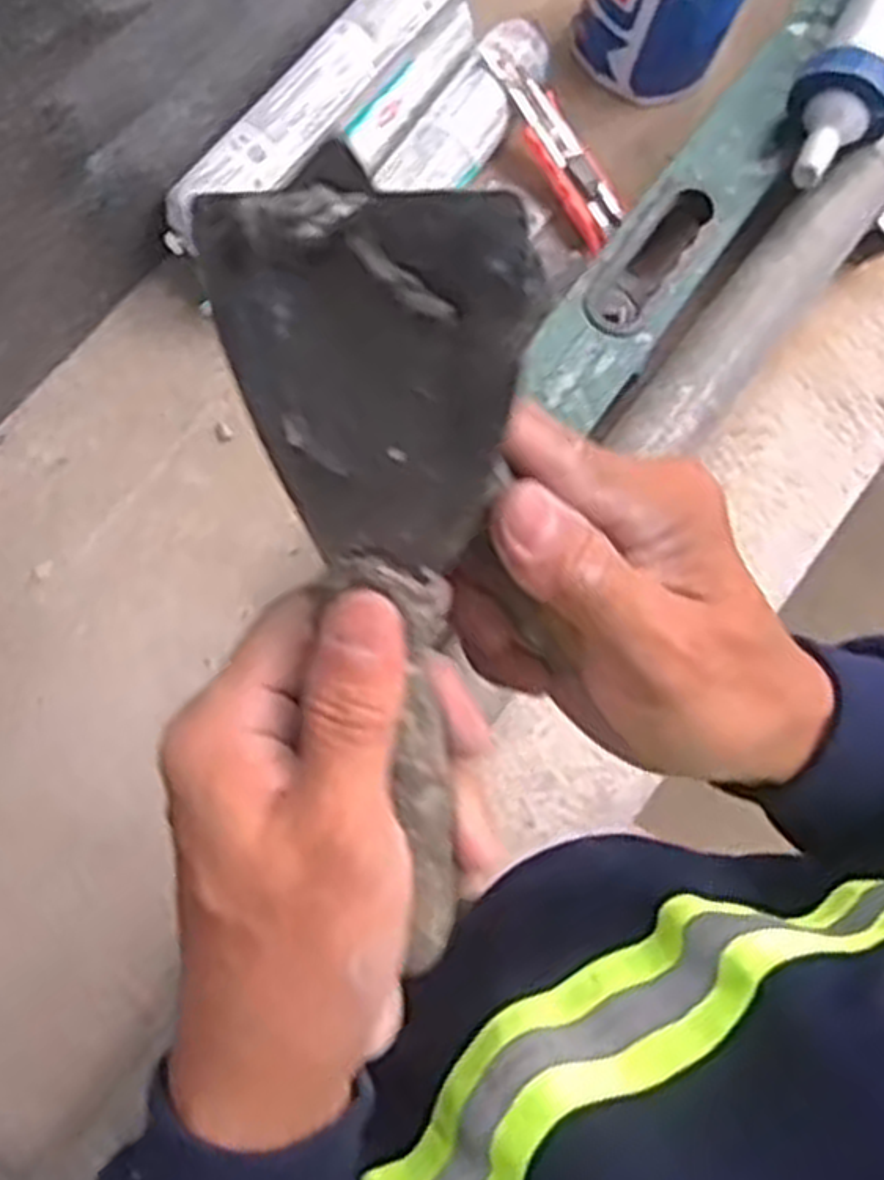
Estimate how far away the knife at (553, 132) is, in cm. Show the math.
Edges: (484, 38), (609, 239)
True size parallel to the image plane ≈ 15.7 cm
Apparent size = √((609 − 484)² + (239 − 38)²) = 237 px
Focal length ≈ 1170 px
Depth = focal length × true size ÷ apparent size = 1170 × 15.7 ÷ 237 = 77.5 cm
